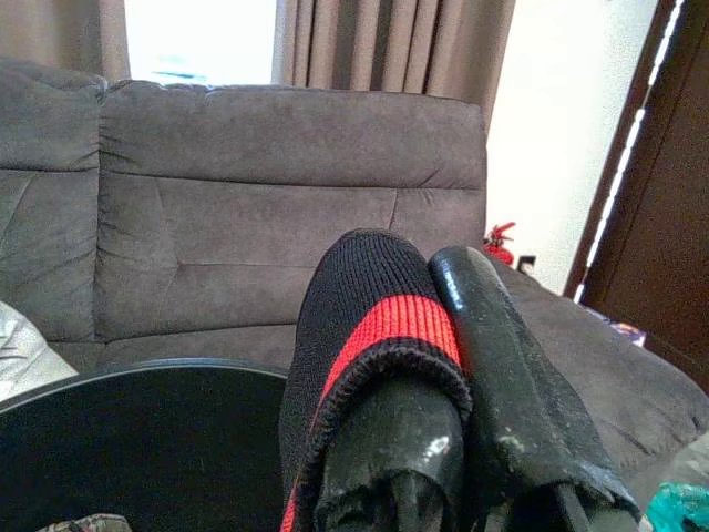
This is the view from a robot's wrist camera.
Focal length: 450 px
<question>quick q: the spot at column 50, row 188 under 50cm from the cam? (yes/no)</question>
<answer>No.</answer>
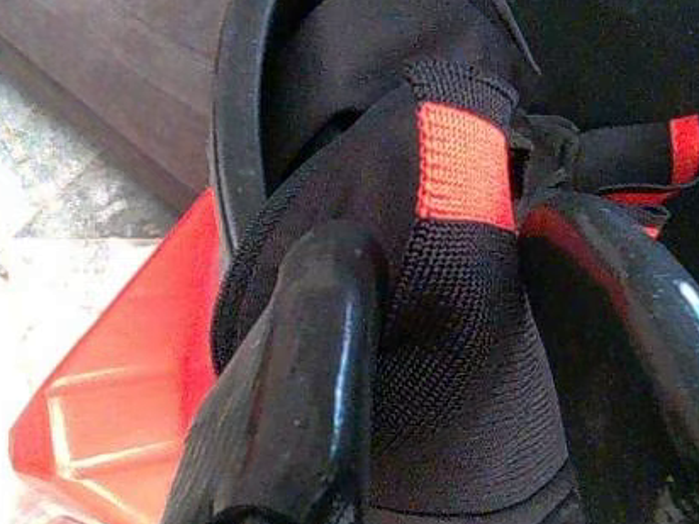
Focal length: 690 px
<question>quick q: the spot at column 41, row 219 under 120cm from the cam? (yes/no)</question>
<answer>Yes.</answer>
